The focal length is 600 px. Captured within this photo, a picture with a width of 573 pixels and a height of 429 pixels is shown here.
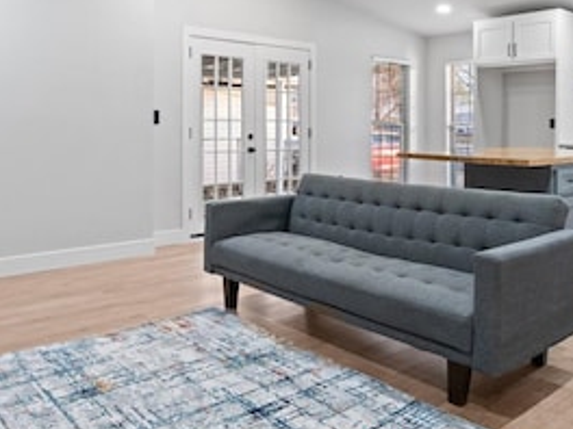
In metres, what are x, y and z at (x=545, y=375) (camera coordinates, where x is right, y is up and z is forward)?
(1.20, -0.72, 2.85)

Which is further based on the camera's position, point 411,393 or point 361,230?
point 361,230

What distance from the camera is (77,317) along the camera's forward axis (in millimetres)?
3714

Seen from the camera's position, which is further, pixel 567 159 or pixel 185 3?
pixel 185 3

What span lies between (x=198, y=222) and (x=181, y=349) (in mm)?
2791

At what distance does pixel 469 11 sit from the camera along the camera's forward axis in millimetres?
6569

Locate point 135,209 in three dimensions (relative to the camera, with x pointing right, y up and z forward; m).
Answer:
(-1.26, 0.08, 5.14)

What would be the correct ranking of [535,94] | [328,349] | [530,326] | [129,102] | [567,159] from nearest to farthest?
1. [530,326]
2. [328,349]
3. [567,159]
4. [129,102]
5. [535,94]

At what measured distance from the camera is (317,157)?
6.78 meters

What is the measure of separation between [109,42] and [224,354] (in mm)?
2955

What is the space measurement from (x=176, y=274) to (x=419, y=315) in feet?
8.23

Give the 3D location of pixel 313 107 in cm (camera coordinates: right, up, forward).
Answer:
(32, 124, 662)

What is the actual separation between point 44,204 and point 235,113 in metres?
2.09

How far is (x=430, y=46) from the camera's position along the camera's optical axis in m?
7.79

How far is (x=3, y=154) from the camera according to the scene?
455 centimetres

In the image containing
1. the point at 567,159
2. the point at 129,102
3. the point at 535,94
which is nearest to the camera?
the point at 567,159

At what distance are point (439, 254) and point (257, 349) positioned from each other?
105 cm

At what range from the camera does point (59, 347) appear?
323cm

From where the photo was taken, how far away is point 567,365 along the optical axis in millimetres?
2966

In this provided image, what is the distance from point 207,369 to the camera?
9.60 feet

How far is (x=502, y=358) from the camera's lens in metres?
2.39

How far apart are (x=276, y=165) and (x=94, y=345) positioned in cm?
354

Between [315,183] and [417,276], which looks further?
[315,183]
